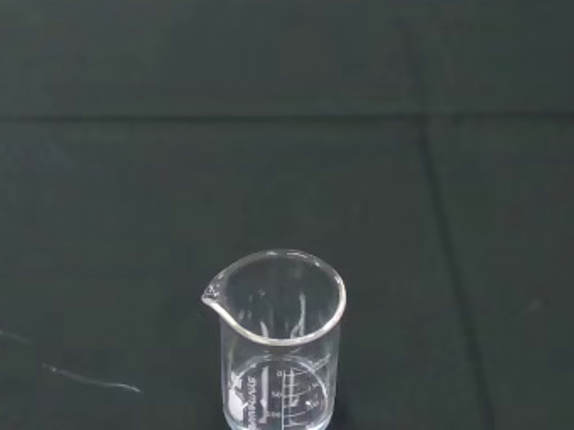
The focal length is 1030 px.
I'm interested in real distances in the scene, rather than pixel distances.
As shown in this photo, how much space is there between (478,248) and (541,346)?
0.287 feet

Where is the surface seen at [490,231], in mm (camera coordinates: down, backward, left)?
(12, -719, -141)

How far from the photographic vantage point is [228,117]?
0.804m

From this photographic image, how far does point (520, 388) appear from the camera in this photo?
62.3 cm

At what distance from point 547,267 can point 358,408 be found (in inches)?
6.99

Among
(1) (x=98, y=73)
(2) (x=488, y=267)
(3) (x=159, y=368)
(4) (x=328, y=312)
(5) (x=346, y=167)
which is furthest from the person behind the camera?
(1) (x=98, y=73)

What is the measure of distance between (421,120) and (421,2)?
0.177 m

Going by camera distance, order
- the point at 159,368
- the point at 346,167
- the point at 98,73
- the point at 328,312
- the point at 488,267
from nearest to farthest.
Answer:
the point at 328,312, the point at 159,368, the point at 488,267, the point at 346,167, the point at 98,73

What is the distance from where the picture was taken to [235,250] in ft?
2.291

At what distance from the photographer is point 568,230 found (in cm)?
72.3

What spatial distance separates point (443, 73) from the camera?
0.856m

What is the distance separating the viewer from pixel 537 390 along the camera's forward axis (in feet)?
2.041

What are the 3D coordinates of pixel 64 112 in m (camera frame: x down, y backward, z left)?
(-0.081, -0.804, 0.174)

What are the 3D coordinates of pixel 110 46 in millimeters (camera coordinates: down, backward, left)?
(-144, -871, 150)

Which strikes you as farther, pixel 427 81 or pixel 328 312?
pixel 427 81

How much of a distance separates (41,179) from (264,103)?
18.7cm

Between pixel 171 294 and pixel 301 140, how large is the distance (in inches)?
7.17

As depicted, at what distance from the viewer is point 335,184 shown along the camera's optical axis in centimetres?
75.1

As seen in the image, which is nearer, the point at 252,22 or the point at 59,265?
the point at 59,265

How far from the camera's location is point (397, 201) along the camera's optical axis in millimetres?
739

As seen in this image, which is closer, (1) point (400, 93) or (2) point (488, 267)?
(2) point (488, 267)

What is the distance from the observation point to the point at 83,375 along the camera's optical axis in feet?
2.035

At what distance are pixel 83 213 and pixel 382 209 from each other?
0.689 feet
